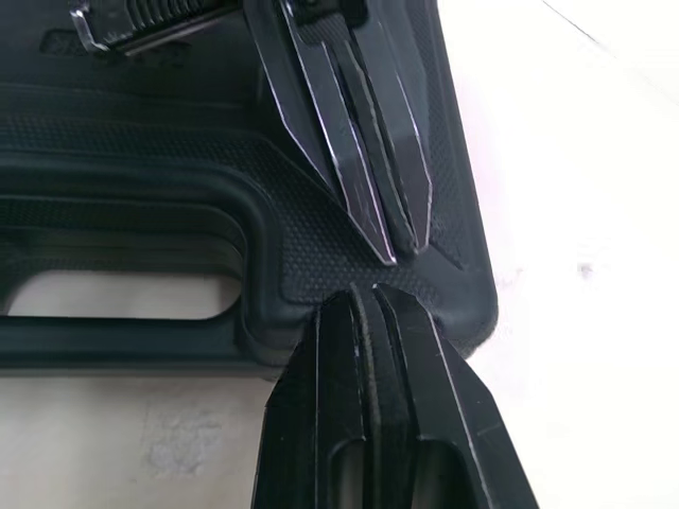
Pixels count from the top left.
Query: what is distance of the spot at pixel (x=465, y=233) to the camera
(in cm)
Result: 11.9 centimeters
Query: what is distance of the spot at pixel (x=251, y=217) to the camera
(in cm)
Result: 11.0 centimeters
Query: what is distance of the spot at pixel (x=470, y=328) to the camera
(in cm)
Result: 11.2 centimeters
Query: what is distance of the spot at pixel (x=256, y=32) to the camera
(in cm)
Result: 9.1 centimeters
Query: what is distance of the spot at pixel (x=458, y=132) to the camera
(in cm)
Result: 13.8 centimeters
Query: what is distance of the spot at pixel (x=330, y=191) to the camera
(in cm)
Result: 9.8 centimeters
